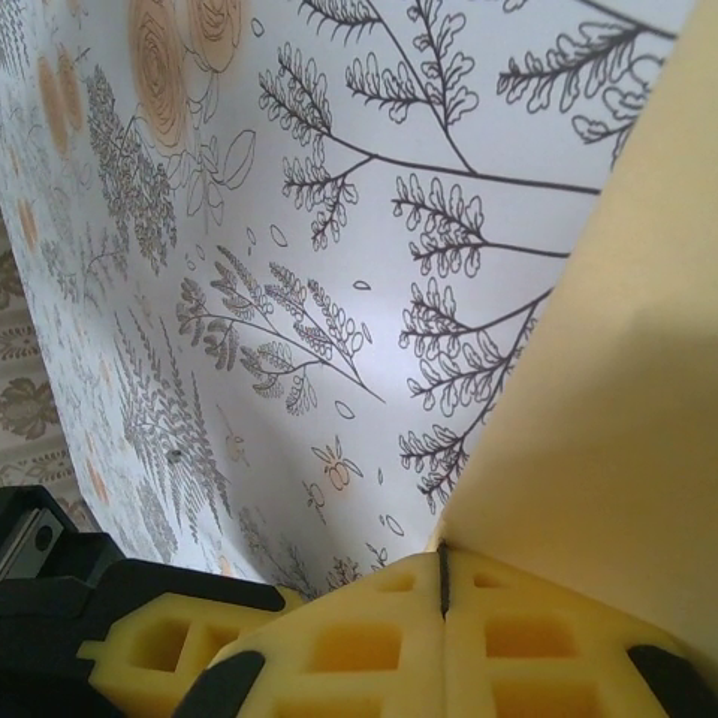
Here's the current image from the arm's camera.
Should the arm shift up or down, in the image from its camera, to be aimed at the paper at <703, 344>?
Go up to aim at the paper at <703, 344>.
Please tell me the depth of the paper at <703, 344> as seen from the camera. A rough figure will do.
Maybe 0.05 metres.
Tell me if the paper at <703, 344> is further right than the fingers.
yes
